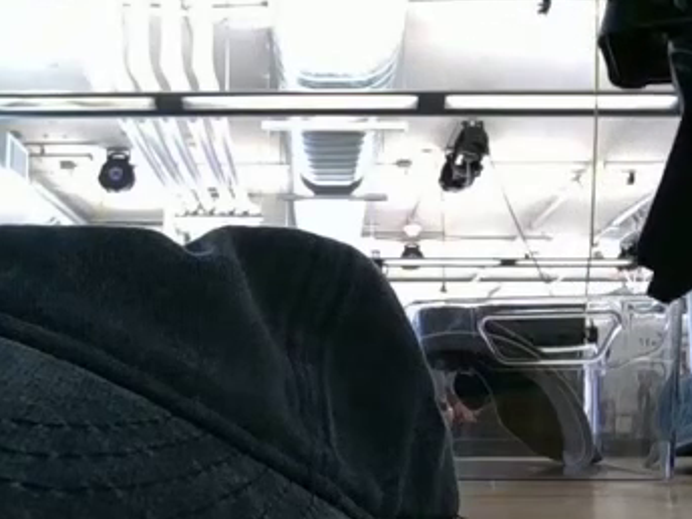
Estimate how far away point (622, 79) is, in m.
0.317
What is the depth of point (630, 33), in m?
0.286
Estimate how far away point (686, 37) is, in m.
0.230
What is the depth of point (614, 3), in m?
0.282
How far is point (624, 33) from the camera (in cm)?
28.7
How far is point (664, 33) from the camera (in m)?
0.280
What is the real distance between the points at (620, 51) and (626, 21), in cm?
2.4
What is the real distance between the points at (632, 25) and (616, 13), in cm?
0.9
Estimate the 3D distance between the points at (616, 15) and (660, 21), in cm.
1.8
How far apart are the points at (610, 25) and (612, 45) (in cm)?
1.8
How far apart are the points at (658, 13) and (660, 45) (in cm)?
2.2
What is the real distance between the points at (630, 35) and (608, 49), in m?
0.013
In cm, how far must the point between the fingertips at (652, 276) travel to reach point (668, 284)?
2.0
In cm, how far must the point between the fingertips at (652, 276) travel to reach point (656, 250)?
2.5
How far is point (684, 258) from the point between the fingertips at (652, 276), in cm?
2.7
